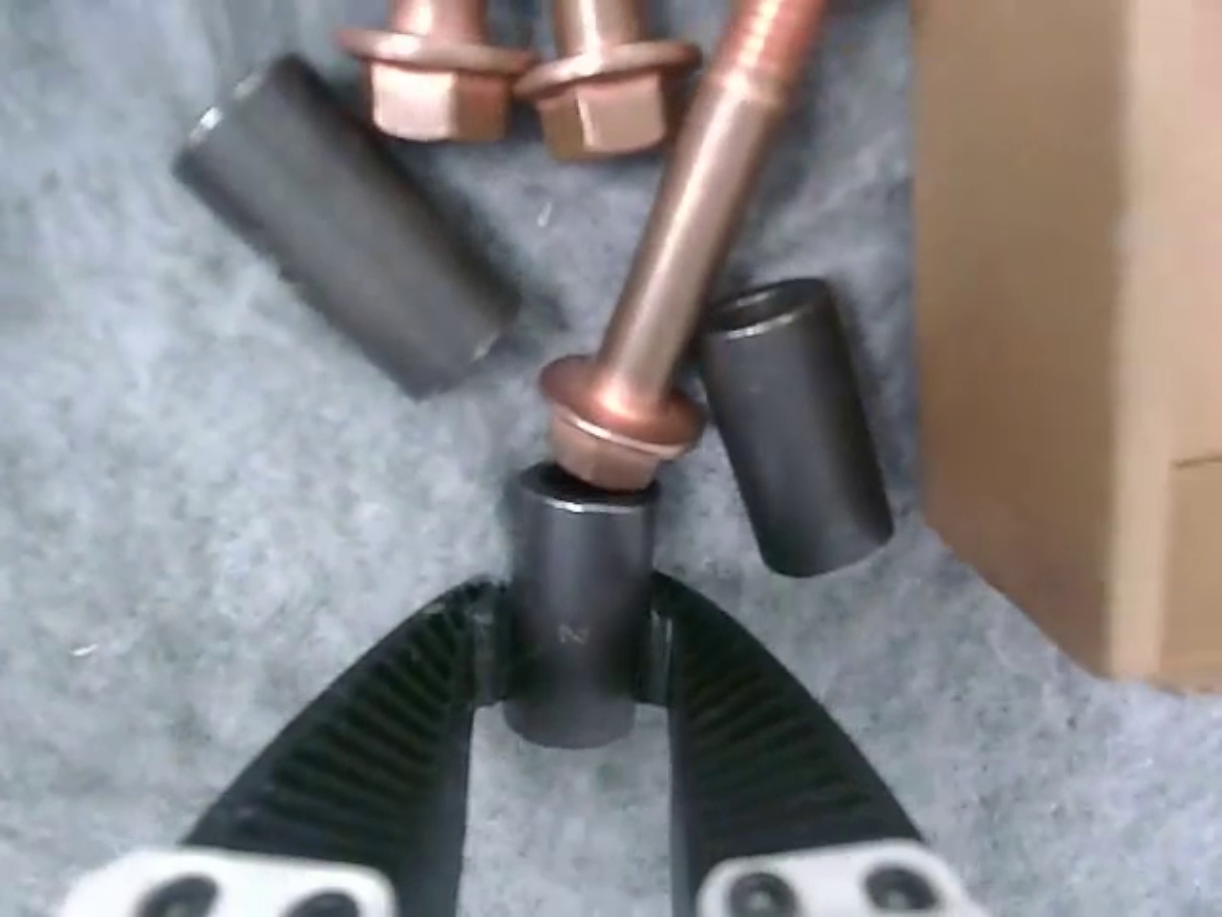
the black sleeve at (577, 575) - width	0.018 metres.
